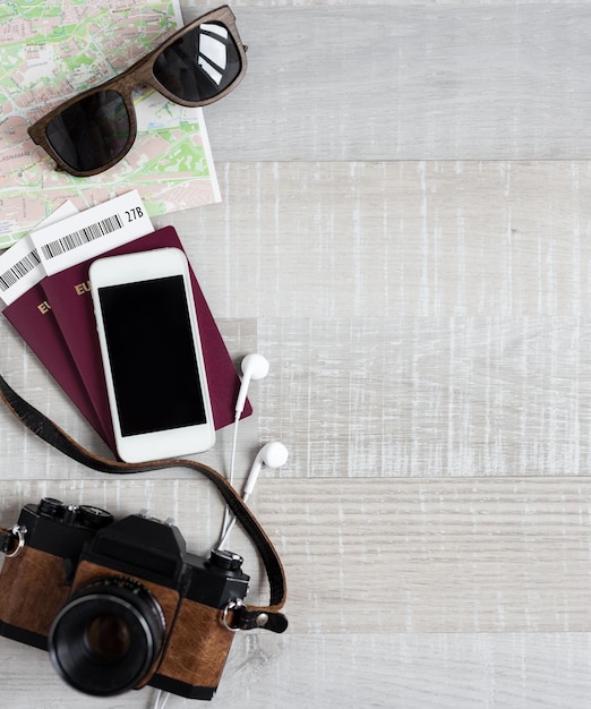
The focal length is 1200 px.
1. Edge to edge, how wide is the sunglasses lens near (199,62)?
Around 4.9 centimeters
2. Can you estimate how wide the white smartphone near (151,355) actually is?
Around 5.8 centimeters
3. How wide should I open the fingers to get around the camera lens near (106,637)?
Around 6.6 centimeters
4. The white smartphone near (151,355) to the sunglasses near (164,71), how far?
Around 16.5 centimeters
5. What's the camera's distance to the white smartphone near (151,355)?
Around 71.1 centimeters
